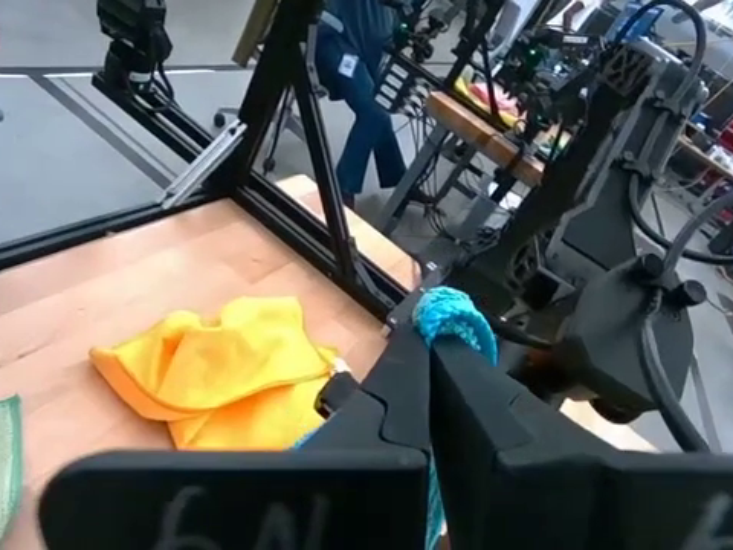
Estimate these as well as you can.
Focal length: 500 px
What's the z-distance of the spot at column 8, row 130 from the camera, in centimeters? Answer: 182.6 cm
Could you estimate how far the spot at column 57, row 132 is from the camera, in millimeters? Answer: 1952 mm
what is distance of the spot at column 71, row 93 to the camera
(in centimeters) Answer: 219.1 cm
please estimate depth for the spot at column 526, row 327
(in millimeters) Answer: 301 mm
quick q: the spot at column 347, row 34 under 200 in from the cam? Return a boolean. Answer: true
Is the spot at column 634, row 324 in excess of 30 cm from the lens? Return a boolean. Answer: false
